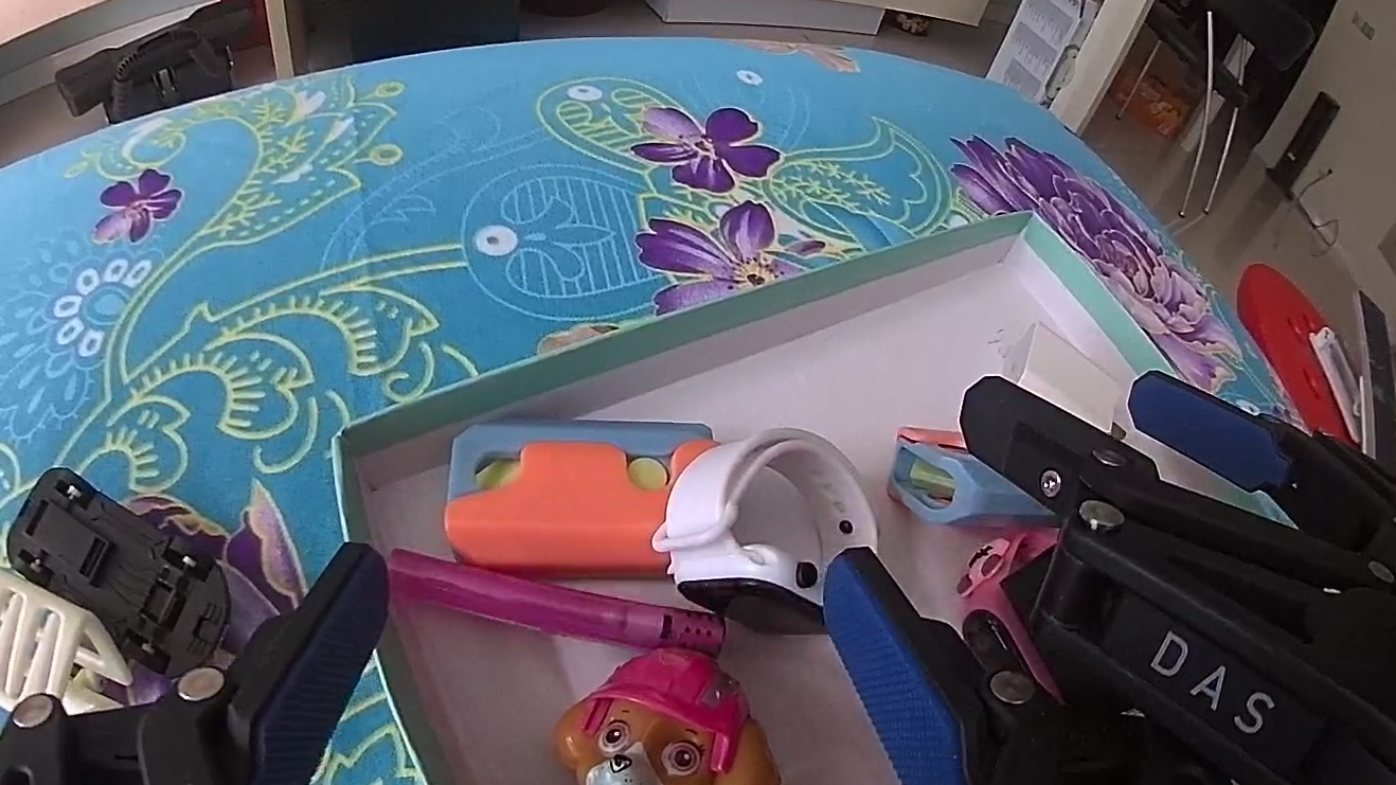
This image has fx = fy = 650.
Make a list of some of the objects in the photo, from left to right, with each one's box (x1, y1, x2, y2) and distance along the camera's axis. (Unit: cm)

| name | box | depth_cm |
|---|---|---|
| black plastic part | [7, 468, 231, 677] | 12.6 |
| orange and blue toy | [445, 420, 715, 576] | 15.2 |
| white wristwatch | [654, 429, 877, 632] | 12.6 |

